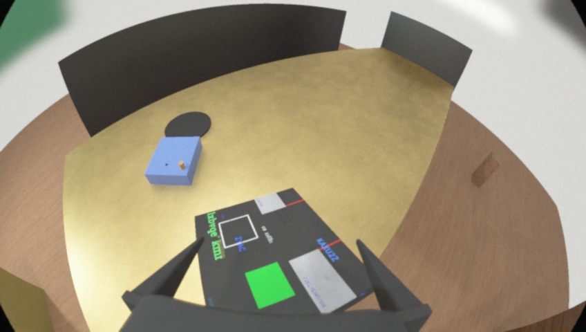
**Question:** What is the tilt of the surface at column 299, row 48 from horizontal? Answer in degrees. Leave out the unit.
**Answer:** 90

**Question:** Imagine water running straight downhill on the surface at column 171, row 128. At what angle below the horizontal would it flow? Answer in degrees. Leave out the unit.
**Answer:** 0

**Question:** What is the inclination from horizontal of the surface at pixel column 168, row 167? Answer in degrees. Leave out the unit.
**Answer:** 2

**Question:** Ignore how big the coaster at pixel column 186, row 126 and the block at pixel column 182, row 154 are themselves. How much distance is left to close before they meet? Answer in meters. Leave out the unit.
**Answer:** 0.008

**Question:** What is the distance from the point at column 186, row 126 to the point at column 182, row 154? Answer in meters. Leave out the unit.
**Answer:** 0.099

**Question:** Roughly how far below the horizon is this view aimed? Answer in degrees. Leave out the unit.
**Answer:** 48

